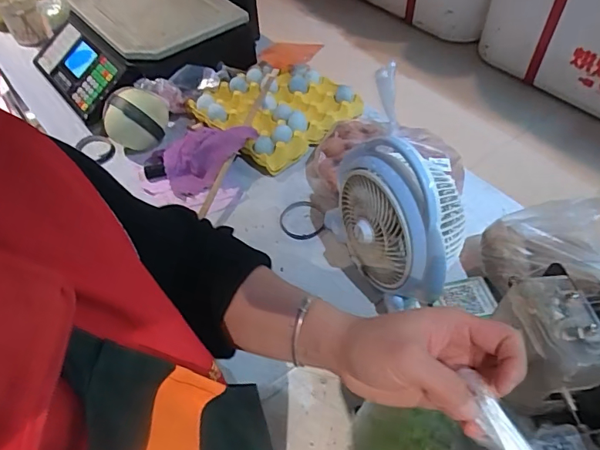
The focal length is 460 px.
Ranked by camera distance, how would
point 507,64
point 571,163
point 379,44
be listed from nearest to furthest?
point 571,163
point 507,64
point 379,44

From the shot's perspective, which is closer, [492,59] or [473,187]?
[473,187]

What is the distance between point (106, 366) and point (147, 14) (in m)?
1.046

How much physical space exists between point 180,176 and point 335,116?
346 millimetres

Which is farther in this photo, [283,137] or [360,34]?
[360,34]

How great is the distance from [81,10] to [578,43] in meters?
1.934

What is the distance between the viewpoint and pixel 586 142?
1968 millimetres

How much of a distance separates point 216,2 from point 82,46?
1.044ft

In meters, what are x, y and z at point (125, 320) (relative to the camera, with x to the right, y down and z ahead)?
(-0.096, 0.053, 0.254)

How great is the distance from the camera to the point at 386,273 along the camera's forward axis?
0.695 meters

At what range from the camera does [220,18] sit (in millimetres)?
1005

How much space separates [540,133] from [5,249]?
228.3 centimetres

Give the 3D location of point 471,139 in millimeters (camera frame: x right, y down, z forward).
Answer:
(824, -409, 2220)

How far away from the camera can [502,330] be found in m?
0.295

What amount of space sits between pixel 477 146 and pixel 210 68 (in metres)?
1.591

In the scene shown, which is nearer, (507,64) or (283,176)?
(283,176)

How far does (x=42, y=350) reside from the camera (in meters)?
0.201

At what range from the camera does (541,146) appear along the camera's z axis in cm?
206.6

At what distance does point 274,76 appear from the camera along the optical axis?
105.1cm

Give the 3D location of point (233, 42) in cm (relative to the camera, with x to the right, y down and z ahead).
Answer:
(-14.9, -40.7, 103.3)

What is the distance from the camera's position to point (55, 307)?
212 mm

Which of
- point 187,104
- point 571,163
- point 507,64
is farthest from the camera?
point 507,64

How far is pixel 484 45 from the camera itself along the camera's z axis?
237.1 cm
